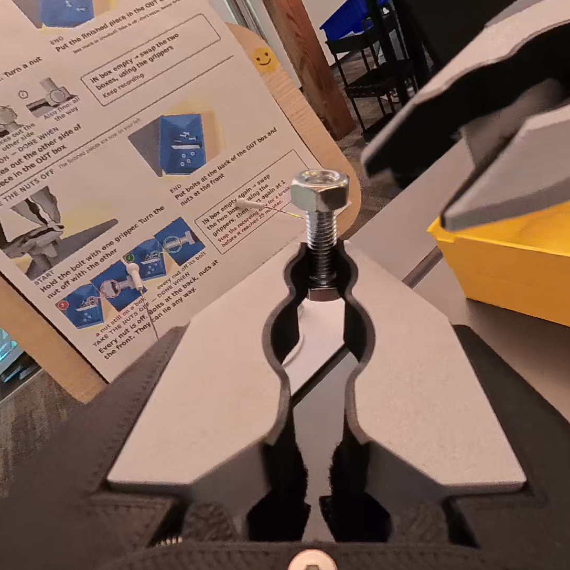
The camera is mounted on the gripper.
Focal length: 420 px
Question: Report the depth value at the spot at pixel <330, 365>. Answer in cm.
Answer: about 48.4 centimeters

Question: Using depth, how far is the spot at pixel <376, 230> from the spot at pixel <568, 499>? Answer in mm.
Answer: about 615 millimeters

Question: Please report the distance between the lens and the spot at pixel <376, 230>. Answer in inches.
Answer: about 25.7 inches

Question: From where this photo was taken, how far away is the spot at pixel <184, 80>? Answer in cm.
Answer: about 39.4 centimeters

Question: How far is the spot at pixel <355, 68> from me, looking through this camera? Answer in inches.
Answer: about 183.2 inches

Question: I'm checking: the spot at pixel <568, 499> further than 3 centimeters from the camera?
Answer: yes

